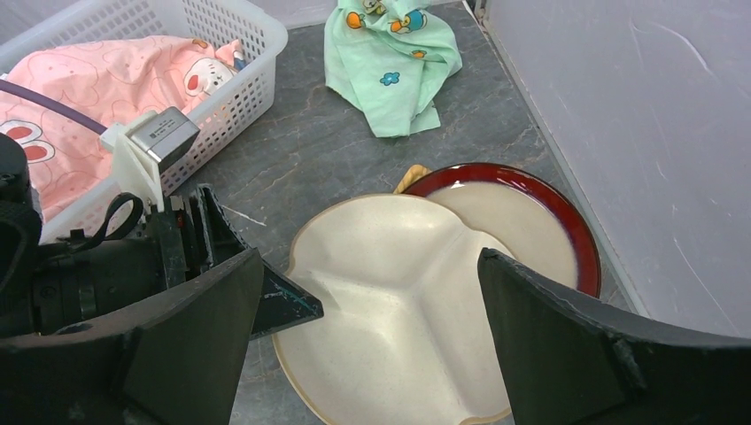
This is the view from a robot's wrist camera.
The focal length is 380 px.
<question>What lateral offset separates the thin white scratch seen at x=674, y=236 from the gripper's fingertips (m)? Round it. Return JSON. Positive means right.</question>
<answer>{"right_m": 0.29}</answer>
<question>Do we move right or left to line up with the cream divided plate seen at x=390, y=363? Return JSON.</question>
<answer>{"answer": "right"}</answer>
<question>From where this photo was taken, how far away is the thin white scratch seen at x=674, y=236 (m)? Round it. Return JSON.</question>
<answer>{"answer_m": 0.36}</answer>
<question>How far back from the lens is the cream divided plate seen at x=390, y=363 (m)? Round it. Return JSON.</question>
<answer>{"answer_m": 0.29}</answer>
